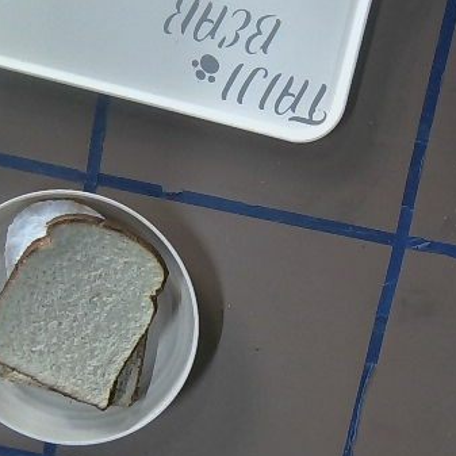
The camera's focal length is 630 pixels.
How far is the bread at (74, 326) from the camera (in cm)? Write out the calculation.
Real span ≈ 13.4 cm
Edge pixels: (45, 385), (122, 230)
Apparent span = √((122 - 45)² + (385 - 230)²) = 173 px
Depth = focal length · real span / apparent span = 630 · 13.4 / 173 = 48.8 cm
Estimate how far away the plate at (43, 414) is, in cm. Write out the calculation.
Real span ≈ 19.9 cm
Edge pixels: (68, 191), (68, 444)
Apparent span = 444 - 191 = 253 px
Depth = focal length · real span / apparent span = 630 · 19.9 / 253 = 49.6 cm
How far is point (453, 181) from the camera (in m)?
0.483
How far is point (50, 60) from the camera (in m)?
0.470
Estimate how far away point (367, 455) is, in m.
0.520
